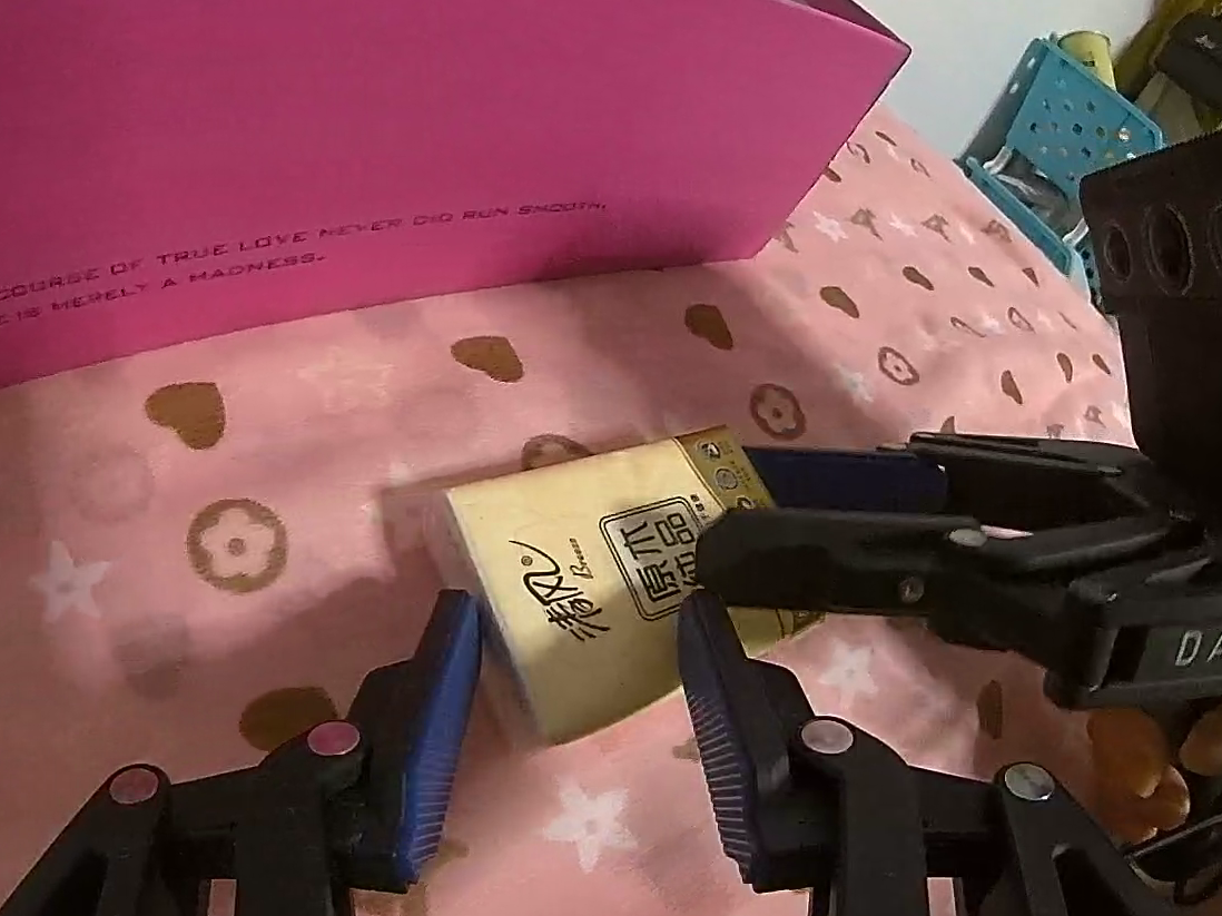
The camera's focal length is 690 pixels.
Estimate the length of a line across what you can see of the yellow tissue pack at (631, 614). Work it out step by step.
Real size ≈ 5.1 cm
Opposite edges: (580, 456), (659, 701)
Size in pixels = √((659 - 580)² + (701 - 456)²) = 257 px
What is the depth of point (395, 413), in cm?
16.1
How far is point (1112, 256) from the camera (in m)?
0.14
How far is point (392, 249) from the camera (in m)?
0.16
